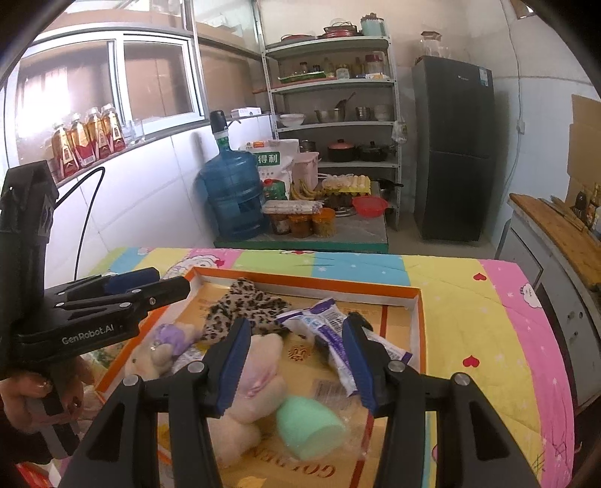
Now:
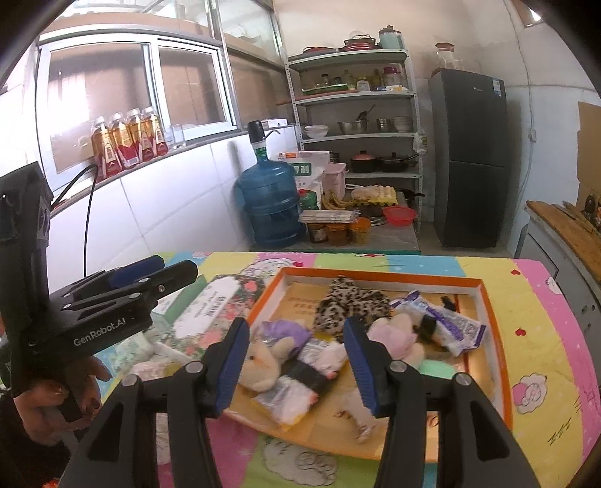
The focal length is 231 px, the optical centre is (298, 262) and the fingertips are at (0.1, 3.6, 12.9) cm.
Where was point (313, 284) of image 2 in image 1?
[223, 285]
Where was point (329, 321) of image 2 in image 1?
[208, 332]
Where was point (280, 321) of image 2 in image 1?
[170, 325]
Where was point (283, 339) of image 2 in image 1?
[161, 345]
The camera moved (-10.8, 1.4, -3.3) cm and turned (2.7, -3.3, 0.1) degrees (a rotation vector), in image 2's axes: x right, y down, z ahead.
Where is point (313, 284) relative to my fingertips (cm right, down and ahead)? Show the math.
Match in image 1: (223, 285)
Lens distortion: small
Without the rotation = (223, 285) rotated by (-2.7, 3.3, -0.1) degrees = (237, 296)
Disparity in x = 237 - 313 = -76 px
Pixels from centre = 237 - 298 = -61 px
Depth = (focal length * move right - pixels from centre * move ahead) / disparity = (231 * (-10.8) - (-61) * (-3.3)) / (-76) = (-2494.8 - 201.3) / (-76) = -2696.1 / (-76) = 35.5 cm
Right of the camera = (x - centre x) * depth / focal length = (313 - 298) * 35.5 / 231 = 2.3 cm
Down from the camera = (y - centre y) * depth / focal length = (284 - 262) * 35.5 / 231 = 3.4 cm
Offset = (right, down, depth) - fingertips = (2.3, 3.4, 35.5) - (0.1, 3.6, 12.9) = (2.2, -0.2, 22.6) cm
Would closing now pinch that exact spot? no
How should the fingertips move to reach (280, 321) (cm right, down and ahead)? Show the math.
Match in image 1: (170, 325)
Lens distortion: too large to triangulate
Estimated depth ≈ 26.0 cm
Right of the camera = (x - centre x) * depth / focal length = (280 - 298) * 26.0 / 231 = -2.0 cm
Down from the camera = (y - centre y) * depth / focal length = (321 - 262) * 26.0 / 231 = 6.6 cm
Offset = (right, down, depth) - fingertips = (-2.0, 6.6, 26.0) - (0.1, 3.6, 12.9) = (-2.1, 3.0, 13.1) cm
Would closing now pinch that exact spot? no
